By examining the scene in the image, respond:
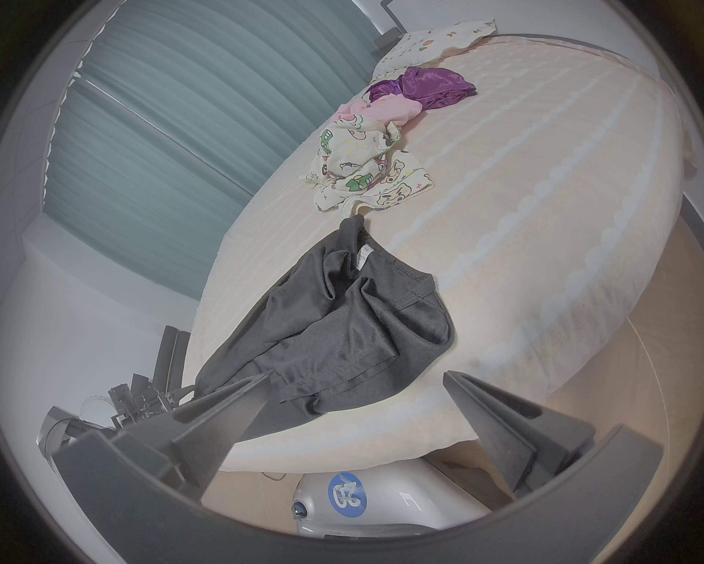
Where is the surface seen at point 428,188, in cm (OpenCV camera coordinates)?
(9.6, -11.6, 21.3)

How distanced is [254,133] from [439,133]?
5.064 feet

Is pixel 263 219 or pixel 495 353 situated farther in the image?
pixel 263 219

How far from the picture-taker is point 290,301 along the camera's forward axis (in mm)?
238

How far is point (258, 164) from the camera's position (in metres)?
1.313

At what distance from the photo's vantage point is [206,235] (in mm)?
1598

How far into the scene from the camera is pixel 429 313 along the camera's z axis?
0.145 m

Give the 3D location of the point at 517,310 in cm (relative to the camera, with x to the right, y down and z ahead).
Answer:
(12.0, 2.0, 11.0)

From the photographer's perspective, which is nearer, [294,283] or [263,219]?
[294,283]

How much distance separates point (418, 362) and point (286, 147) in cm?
172.4

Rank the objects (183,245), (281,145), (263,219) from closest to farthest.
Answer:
1. (263,219)
2. (281,145)
3. (183,245)

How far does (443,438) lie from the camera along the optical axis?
116 mm

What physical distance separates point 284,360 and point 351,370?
0.324 feet

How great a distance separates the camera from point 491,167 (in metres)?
0.166

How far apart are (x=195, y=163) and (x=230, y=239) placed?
0.902 metres

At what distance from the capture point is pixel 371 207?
248 millimetres

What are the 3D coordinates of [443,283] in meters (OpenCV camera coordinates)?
(0.080, 0.001, 0.157)

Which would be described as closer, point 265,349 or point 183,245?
point 265,349

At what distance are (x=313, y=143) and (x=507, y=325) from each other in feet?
3.287

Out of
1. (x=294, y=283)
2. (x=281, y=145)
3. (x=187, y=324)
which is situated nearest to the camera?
(x=294, y=283)

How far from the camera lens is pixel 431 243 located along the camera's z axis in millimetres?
181

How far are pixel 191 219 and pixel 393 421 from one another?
2.153 metres

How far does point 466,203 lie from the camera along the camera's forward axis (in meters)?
0.172
